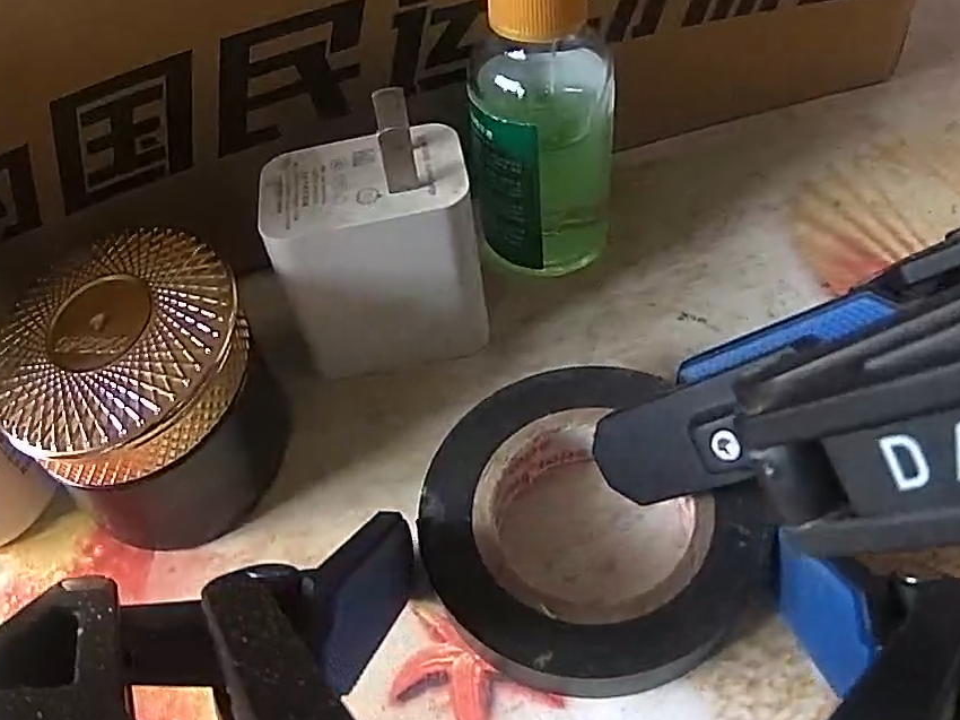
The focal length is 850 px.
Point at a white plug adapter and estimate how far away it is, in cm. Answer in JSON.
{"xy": [375, 254], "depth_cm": 16.5}
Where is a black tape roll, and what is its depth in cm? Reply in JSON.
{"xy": [584, 650], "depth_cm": 14.0}
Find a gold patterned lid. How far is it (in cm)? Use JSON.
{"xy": [131, 380], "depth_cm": 13.9}
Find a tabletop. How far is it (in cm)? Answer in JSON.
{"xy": [810, 242], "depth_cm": 22.3}
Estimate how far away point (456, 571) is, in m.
0.15
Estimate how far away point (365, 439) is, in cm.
18.4
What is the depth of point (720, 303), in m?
0.21
